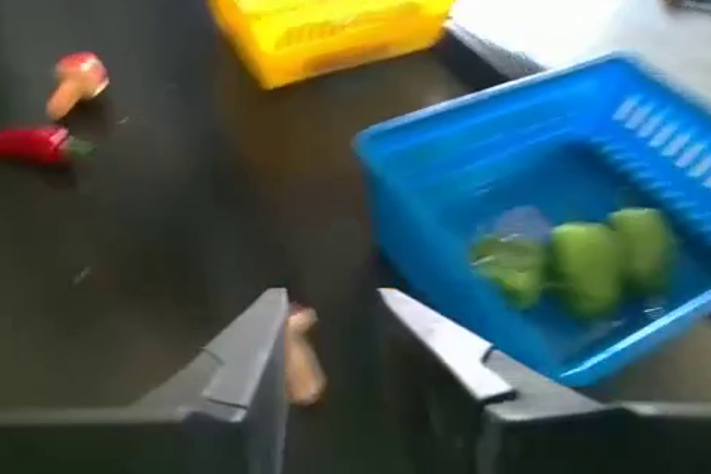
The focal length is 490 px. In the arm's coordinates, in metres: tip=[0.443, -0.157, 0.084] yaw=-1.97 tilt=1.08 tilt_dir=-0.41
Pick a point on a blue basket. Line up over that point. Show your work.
Blue basket: at (525, 240)
Going straight down, the gripper lands at: (317, 438)
Gap right in the picture ≈ 0.090 m
Gap up in the picture ≈ 0.074 m
Picture right, in the arm's axes = (cos(yaw), sin(yaw)) = (cos(-1.97), sin(-1.97)) = (-0.389, -0.921)
Picture up, in the arm's axes = (-sin(yaw), cos(yaw)) = (0.921, -0.389)
Move = gap right × picture right + gap up × picture up = 0.090 × (-0.389, -0.921) + 0.074 × (0.921, -0.389) = (0.033, -0.112) m
Target = tip + move = (0.443, -0.157) + (0.033, -0.112) = (0.476, -0.269) m
Distance to move = √(0.033² + (-0.112)²) = 0.117 m
Lined up before moving (within 0.02 m)? 0.117 ≥ 0.02, so no
